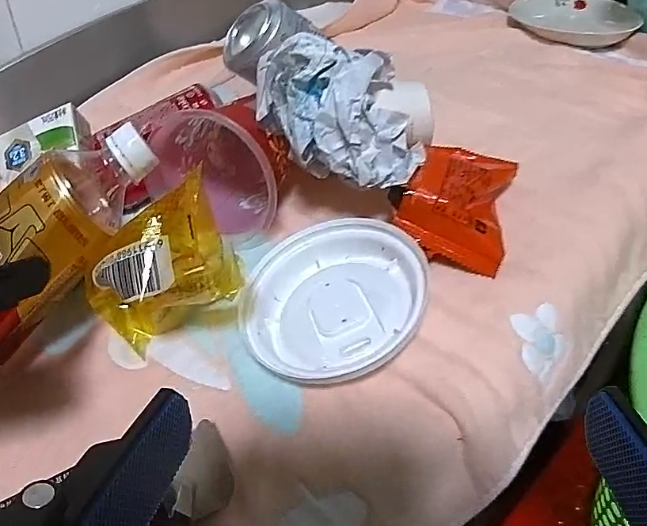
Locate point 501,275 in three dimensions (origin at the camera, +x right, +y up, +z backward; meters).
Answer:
(0.095, -0.007, -0.248)

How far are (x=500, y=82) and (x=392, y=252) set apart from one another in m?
0.278

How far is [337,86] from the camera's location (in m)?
0.239

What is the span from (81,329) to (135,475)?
0.217 metres

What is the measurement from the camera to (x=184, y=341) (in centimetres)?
25.4

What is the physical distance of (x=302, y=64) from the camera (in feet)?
0.782

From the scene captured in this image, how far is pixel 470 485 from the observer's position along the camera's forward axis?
0.647 ft

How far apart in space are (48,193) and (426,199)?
0.191m

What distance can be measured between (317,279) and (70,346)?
6.11 inches

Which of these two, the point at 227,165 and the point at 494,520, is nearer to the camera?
the point at 227,165

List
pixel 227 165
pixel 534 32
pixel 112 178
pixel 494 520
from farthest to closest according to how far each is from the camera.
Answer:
pixel 534 32
pixel 494 520
pixel 227 165
pixel 112 178

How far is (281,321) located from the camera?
252mm

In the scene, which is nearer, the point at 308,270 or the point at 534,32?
the point at 308,270

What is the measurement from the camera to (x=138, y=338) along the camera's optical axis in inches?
10.20

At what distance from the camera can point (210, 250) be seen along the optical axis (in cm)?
21.9

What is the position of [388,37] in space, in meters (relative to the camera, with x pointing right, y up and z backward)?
(0.074, 0.277, -0.550)

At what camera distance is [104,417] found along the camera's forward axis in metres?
0.222

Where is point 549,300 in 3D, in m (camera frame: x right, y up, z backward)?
(0.117, -0.020, -0.234)

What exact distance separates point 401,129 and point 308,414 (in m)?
0.162

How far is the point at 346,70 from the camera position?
0.817 feet

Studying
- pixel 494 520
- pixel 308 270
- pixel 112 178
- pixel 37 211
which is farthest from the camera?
pixel 494 520

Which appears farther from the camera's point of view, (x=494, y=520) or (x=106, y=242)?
(x=494, y=520)

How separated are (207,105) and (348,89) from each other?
14.4 cm
